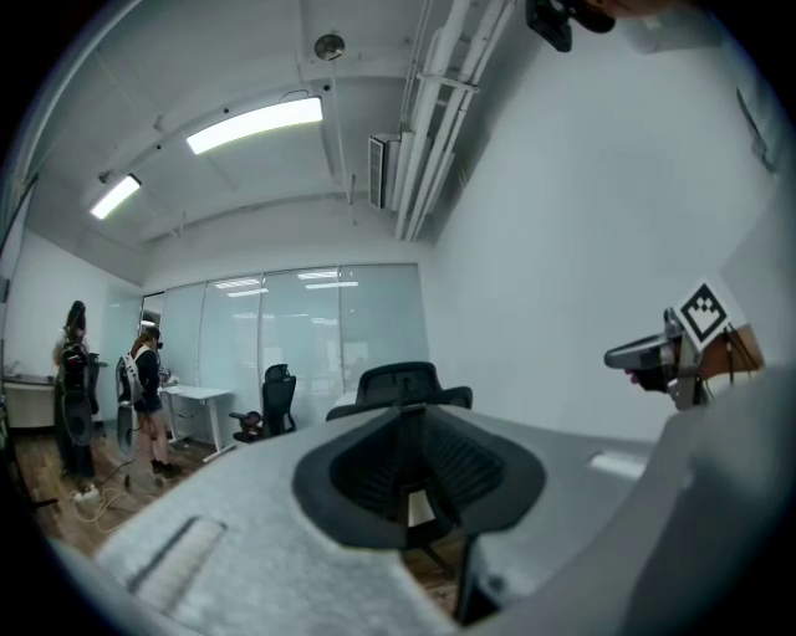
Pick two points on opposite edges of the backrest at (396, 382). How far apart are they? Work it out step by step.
Physical size ~ 28.9 cm
Opposite edges: (359, 388), (436, 376)
Size in pixels = sqrt((436 - 359)**2 + (388 - 376)**2) = 78 px
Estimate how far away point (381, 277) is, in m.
2.354
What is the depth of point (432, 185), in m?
1.628
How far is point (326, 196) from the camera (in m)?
2.370
